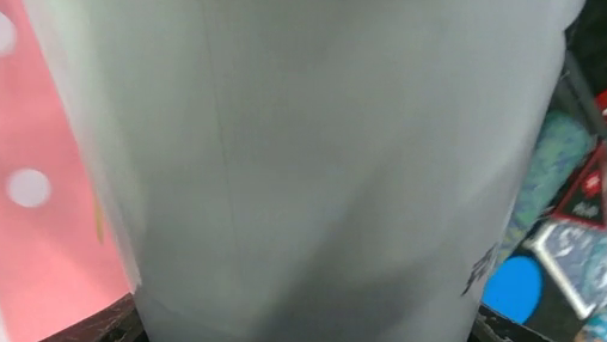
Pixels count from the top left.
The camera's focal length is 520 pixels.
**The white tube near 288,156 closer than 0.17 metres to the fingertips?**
Yes.

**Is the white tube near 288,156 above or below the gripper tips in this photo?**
Above.

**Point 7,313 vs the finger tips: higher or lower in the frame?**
Lower.

